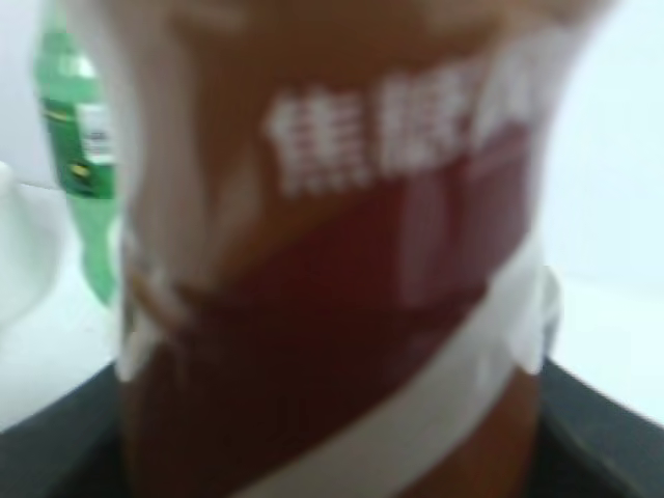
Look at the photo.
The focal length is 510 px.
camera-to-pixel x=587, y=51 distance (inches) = 11.8
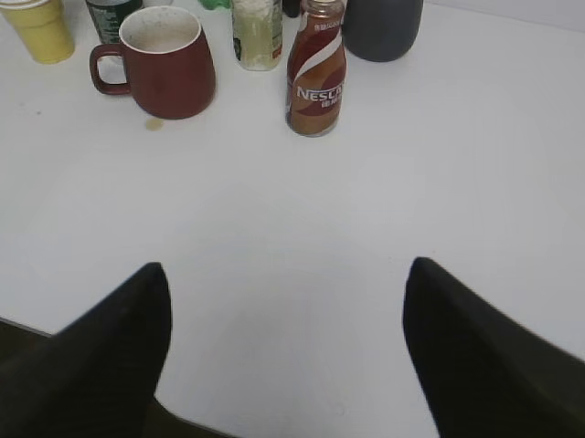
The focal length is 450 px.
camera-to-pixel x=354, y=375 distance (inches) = 12.9
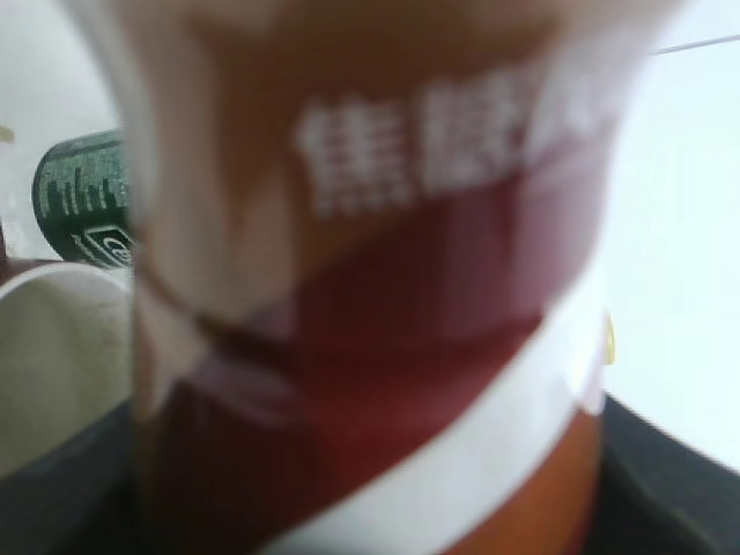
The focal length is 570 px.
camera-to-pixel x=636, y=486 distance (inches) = 2.6
